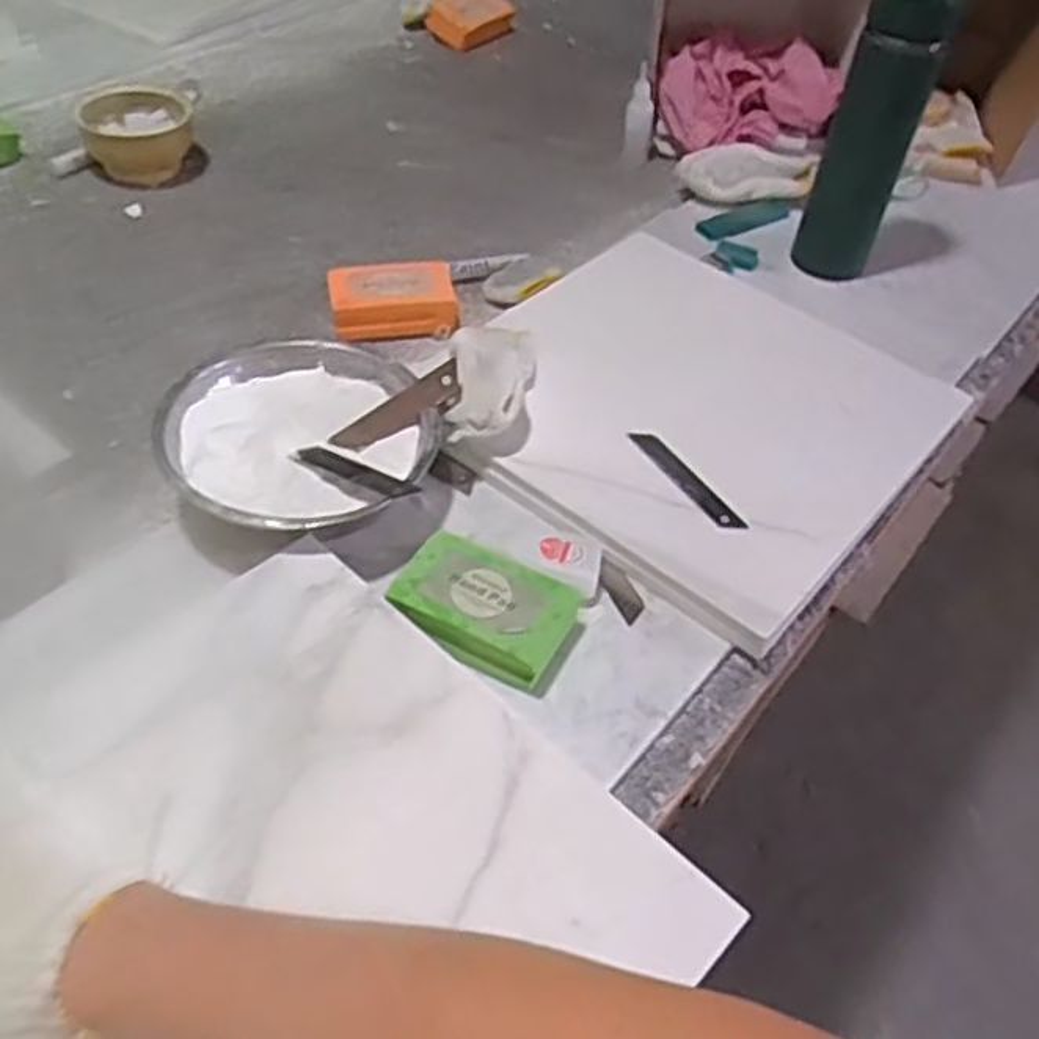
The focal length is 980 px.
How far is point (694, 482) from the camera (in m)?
0.63
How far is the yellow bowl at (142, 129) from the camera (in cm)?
87.6
